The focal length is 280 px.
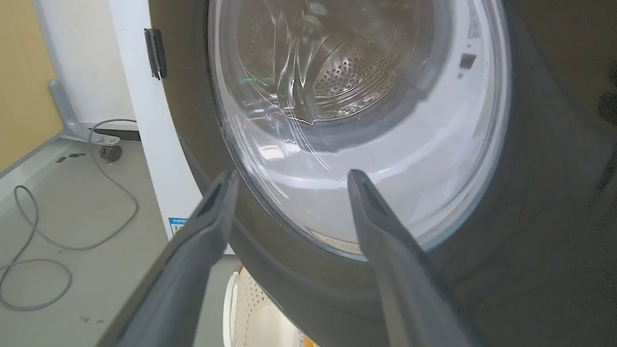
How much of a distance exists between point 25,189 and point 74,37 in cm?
48.9

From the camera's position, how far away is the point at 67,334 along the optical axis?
1.589 ft

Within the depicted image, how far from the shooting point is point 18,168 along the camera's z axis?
761mm

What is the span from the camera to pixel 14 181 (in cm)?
74.8

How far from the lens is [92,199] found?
2.509ft

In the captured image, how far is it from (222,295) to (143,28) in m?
0.50

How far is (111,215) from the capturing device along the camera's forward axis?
0.72m

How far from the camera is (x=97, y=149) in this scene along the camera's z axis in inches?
37.30

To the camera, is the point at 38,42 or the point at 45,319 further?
the point at 38,42

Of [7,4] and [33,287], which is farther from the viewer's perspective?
[7,4]

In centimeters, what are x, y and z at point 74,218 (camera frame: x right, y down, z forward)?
(-62.6, 12.2, 70.2)

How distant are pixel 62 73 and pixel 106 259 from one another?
0.69 m

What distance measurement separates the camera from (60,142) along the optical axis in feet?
2.97

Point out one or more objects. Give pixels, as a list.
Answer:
- glass window [357,78]

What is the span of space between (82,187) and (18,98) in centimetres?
31.0

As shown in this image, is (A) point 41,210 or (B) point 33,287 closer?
(B) point 33,287

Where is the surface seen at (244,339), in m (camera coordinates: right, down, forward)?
(-0.110, 0.283, 0.472)

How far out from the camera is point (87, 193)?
782 millimetres
